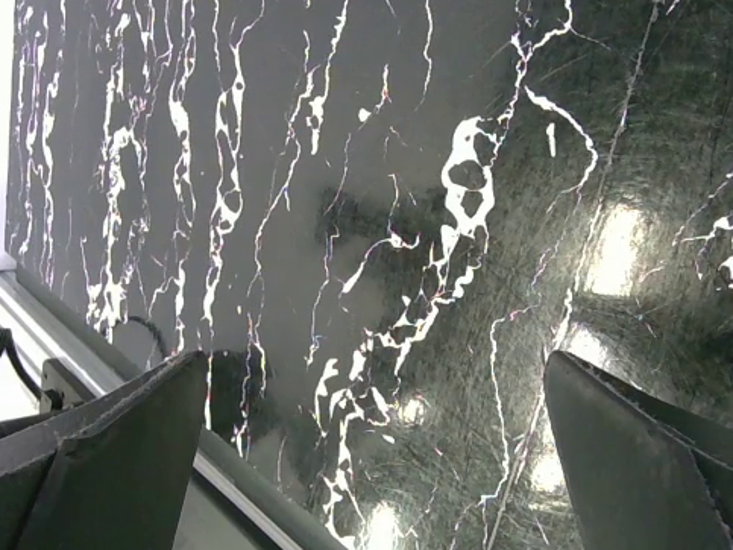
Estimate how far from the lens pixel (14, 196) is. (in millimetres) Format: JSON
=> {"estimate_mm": 583}
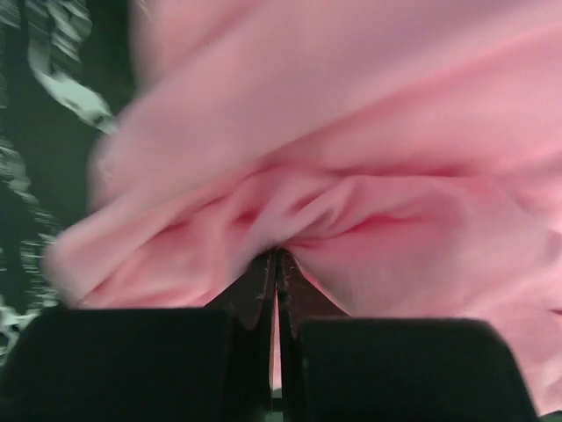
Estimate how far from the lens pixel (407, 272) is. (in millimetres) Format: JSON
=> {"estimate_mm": 146}
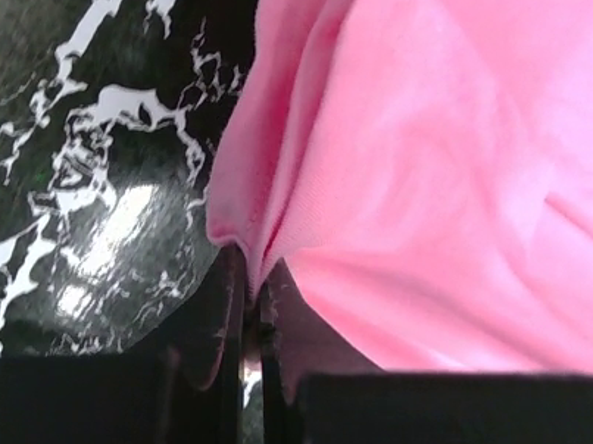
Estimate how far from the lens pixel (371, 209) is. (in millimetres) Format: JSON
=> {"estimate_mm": 205}
